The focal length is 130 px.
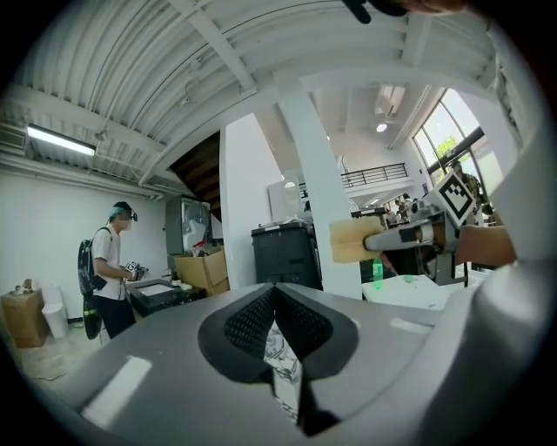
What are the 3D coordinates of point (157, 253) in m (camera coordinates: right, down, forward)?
(-2.834, 0.801, 2.483)

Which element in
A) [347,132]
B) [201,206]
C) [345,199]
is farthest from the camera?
[347,132]

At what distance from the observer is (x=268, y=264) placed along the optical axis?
44.75 inches

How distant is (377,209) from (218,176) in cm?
248.5

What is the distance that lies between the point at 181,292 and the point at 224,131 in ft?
6.007

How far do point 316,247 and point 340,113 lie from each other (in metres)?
5.390

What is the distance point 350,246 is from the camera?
0.197 meters

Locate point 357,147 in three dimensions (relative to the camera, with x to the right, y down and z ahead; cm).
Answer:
(384.7, -345.8, 514.8)

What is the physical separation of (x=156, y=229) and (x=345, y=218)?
384.9 cm

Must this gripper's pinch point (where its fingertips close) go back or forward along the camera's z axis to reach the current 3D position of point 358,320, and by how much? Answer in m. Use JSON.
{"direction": "back", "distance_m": 0.067}

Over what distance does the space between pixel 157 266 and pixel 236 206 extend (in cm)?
284.9

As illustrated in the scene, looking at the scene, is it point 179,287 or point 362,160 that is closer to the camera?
point 179,287

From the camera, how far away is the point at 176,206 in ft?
5.483

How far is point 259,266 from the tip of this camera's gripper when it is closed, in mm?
1133

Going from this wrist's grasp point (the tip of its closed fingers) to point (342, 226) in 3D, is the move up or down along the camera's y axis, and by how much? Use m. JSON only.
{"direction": "up", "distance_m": 0.043}

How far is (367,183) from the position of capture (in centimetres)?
541.0

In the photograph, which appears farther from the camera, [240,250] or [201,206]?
[201,206]

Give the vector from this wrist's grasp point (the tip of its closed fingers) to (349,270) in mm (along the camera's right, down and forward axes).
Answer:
(400, 223, 537)

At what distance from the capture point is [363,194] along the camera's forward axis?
5457 mm

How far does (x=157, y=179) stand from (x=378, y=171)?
8.285m

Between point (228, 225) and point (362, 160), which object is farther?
point (362, 160)

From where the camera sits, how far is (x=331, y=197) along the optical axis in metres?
0.717

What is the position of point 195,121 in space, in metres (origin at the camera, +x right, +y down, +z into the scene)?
(-1.044, -1.292, 1.305)

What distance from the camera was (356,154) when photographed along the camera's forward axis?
5.348 metres

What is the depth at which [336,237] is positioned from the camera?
20.7cm

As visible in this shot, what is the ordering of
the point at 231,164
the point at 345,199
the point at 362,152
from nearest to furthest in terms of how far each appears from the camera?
the point at 345,199 < the point at 231,164 < the point at 362,152

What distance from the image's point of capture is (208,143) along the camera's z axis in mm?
1773
